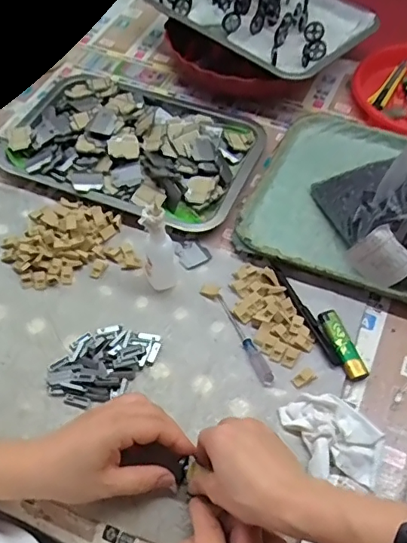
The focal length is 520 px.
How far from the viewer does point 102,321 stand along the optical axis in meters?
0.554

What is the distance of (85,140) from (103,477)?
43.5cm

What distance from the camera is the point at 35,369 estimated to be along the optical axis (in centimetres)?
51.7

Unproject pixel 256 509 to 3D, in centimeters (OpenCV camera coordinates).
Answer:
(3.6, 15.9, 33.7)

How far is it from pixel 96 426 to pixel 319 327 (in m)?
0.255

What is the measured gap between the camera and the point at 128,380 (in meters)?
0.505

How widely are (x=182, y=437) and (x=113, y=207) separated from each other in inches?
12.52

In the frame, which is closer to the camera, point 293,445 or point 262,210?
point 293,445

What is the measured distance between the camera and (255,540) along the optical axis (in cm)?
35.9

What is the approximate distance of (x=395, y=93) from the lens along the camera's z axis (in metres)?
0.805

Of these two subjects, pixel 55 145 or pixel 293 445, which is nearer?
pixel 293 445

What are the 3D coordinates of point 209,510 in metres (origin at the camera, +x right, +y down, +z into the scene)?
(0.004, 0.182, 0.382)

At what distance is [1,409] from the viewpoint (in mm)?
494

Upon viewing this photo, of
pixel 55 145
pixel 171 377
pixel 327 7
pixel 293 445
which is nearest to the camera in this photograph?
pixel 293 445

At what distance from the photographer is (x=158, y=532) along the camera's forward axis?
1.369 feet

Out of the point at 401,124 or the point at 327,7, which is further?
the point at 327,7

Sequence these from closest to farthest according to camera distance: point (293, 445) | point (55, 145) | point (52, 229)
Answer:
point (293, 445)
point (52, 229)
point (55, 145)

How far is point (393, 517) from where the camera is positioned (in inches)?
11.60

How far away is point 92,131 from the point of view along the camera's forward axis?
686mm

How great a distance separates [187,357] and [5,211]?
12.21 inches

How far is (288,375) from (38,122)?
480 mm

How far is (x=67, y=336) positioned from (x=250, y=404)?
7.94 inches

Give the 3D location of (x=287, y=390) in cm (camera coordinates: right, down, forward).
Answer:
(8.1, 11.5, 49.7)
